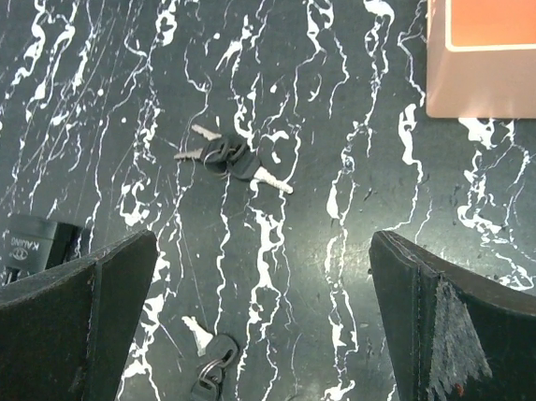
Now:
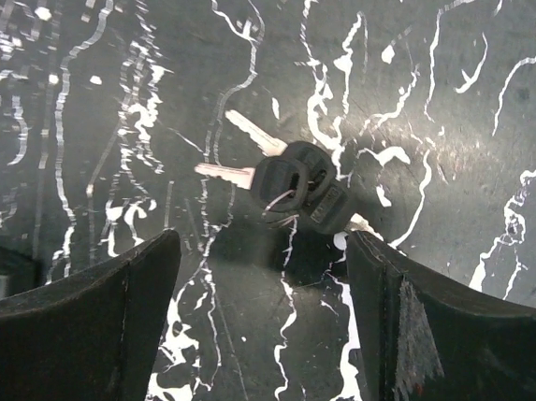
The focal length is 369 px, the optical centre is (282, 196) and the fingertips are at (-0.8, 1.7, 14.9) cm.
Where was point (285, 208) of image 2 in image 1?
[216, 159]
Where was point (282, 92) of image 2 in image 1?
[221, 112]
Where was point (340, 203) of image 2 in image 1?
[250, 161]
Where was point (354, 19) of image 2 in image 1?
[255, 75]
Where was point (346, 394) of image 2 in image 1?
[262, 284]
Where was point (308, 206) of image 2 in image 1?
[233, 164]
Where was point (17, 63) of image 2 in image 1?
[82, 117]
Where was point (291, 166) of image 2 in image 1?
[221, 141]
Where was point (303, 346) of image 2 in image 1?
[234, 254]
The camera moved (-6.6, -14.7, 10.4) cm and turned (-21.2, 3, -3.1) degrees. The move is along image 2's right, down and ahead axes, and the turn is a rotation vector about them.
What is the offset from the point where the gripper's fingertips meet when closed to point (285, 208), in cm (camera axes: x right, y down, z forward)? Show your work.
Match in image 1: (216, 159)
Lens distortion: small
Without the rotation = (216, 159) rotated by (21.2, -3, 3.1) degrees = (193, 2)
Parallax in y = 2 - 208 = -206 px
Pixels from centre = 2 - 196 = -194 px
Depth = (focal length * move down - pixels from centre * move ahead) / parallax = (369 * (-14.7) - (-194) * 10.4) / (-206) = (-5424.3 - (-2017.6)) / (-206) = -3406.7 / (-206) = 16.5 cm
Right of the camera = (x - centre x) * depth / focal length = (285 - 282) * 16.5 / 369 = 0.1 cm
Down from the camera = (y - centre y) * depth / focal length = (208 - 196) * 16.5 / 369 = 0.5 cm
Offset = (right, down, depth) - fingertips = (0.1, 0.5, 16.5) - (-0.8, 1.7, 14.9) = (0.9, -1.2, 1.6) cm
Is that point where the fingertips would close? no
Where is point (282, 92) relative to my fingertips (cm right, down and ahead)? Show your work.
Match in image 1: (221, 112)
Lens distortion: small
Without the rotation = (221, 112) rotated by (21.2, -3, 3.1) degrees = (198, -60)
Parallax in y = -60 - 92 = -152 px
Pixels from centre = -60 - 196 = -256 px
Depth = (focal length * move down - pixels from centre * move ahead) / parallax = (369 * (-14.7) - (-256) * 10.4) / (-152) = (-5424.3 - (-2662.4)) / (-152) = -2761.9 / (-152) = 18.2 cm
Right of the camera = (x - centre x) * depth / focal length = (282 - 282) * 18.2 / 369 = 0.0 cm
Down from the camera = (y - centre y) * depth / focal length = (92 - 196) * 18.2 / 369 = -5.1 cm
Offset = (right, down, depth) - fingertips = (0.0, -5.1, 18.2) - (-0.8, 1.7, 14.9) = (0.8, -6.8, 3.3) cm
Is that point where the fingertips would close? no
